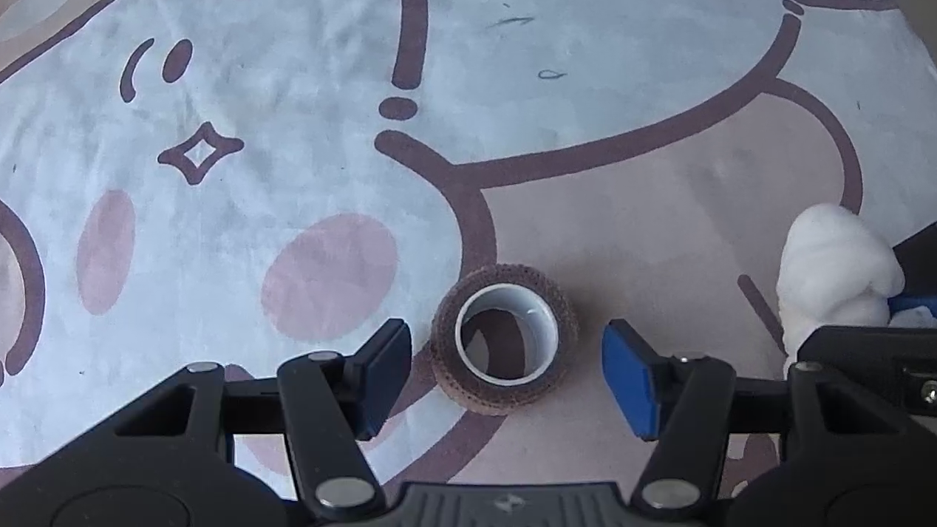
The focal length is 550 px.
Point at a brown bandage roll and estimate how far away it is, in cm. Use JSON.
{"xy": [507, 327], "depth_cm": 18.0}
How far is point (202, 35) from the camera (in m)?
0.220
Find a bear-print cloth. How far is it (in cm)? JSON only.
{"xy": [244, 96], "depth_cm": 20.8}
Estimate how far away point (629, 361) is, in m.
0.122
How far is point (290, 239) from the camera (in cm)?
18.5
